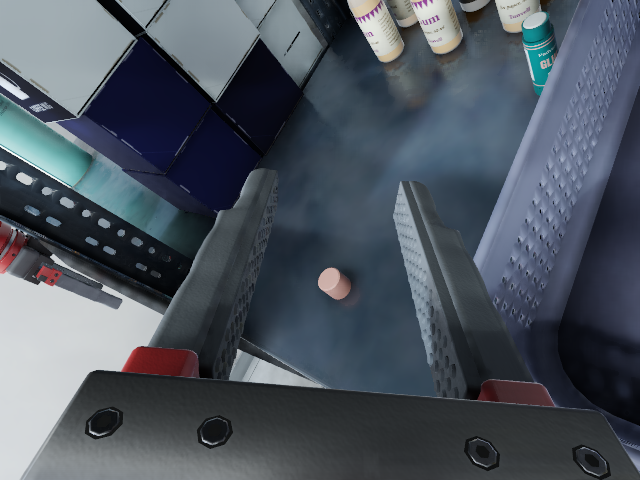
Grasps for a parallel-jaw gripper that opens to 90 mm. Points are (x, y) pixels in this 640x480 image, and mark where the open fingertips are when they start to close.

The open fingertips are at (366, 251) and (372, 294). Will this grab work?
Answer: No

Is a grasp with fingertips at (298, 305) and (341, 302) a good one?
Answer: No

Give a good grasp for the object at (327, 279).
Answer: [[322, 306], [353, 266]]

